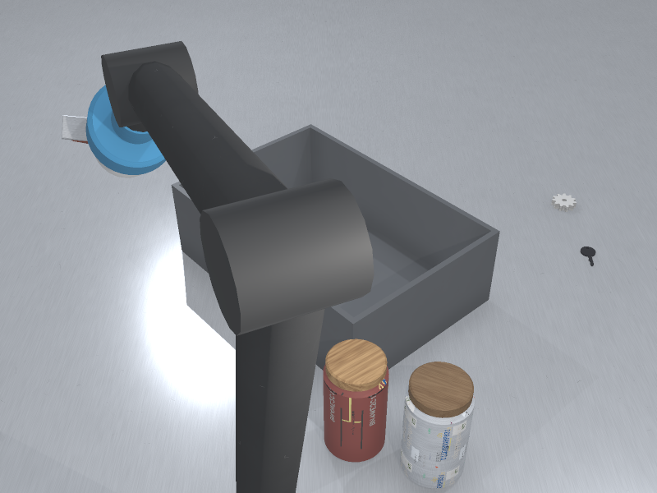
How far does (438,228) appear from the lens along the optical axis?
1.082 m

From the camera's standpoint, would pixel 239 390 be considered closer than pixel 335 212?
No

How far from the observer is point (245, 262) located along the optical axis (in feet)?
0.989

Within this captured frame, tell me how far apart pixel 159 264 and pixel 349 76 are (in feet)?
2.252

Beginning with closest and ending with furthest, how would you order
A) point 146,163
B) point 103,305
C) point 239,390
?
point 239,390
point 146,163
point 103,305

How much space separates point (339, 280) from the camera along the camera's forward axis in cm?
31.8

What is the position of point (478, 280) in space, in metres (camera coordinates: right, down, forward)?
(0.200, 0.045, 1.026)

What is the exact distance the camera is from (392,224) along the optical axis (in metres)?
1.159

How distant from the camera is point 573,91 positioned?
156.8cm

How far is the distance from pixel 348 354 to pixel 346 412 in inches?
2.35

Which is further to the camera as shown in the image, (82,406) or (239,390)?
(82,406)

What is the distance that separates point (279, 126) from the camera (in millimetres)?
1462

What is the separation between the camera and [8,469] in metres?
0.860

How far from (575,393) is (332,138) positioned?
1.705 feet

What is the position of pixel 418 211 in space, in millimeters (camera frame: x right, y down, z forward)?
(129, -50, 1100)

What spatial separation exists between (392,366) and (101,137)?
18.82 inches

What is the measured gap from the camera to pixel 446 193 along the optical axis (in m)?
1.282

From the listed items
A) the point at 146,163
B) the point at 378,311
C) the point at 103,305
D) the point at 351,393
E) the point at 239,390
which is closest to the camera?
the point at 239,390

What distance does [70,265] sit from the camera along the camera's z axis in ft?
3.741

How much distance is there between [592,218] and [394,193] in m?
0.341

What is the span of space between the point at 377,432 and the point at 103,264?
52.2 centimetres

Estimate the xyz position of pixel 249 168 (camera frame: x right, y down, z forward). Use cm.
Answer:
(-3.8, -3.7, 36.9)
